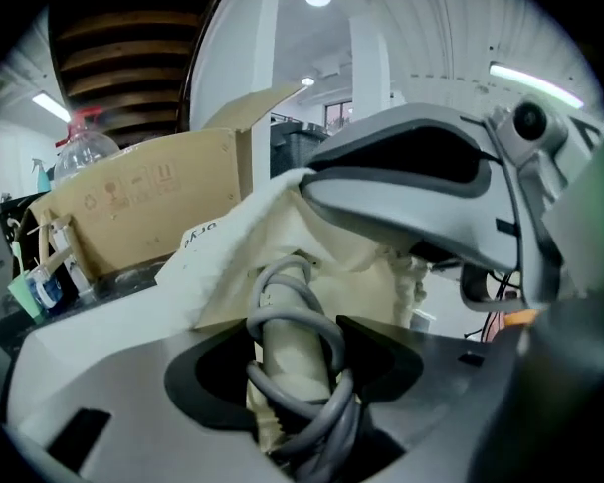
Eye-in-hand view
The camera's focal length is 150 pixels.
Input: How much distance separates the camera from pixel <195, 216>? [centimeters] Leave out the unit.
Output: 31.8
Input: What is the distance between the camera and pixel <176, 142>? [centimeters] Leave out the unit.
Output: 21.3
Input: What distance separates pixel <314, 375> from pixel <176, 142>? [centimeters] Leave out the unit.
Output: 40.1
Input: Work out how far pixel <275, 184> is from pixel <195, 216>. [centimeters] Leave out the unit.
Output: 35.3
Input: At what distance from the camera does pixel <390, 329> appear? [centimeters] Leave out the unit.
Output: 6.8
Input: Checking: how far is pixel <267, 355> from my camera right now? [centimeters] Leave out the unit.
Output: 6.8
Input: how far between pixel <390, 329> and pixel <267, 355>
[centimeters] Leave out the unit.
Output: 6.8
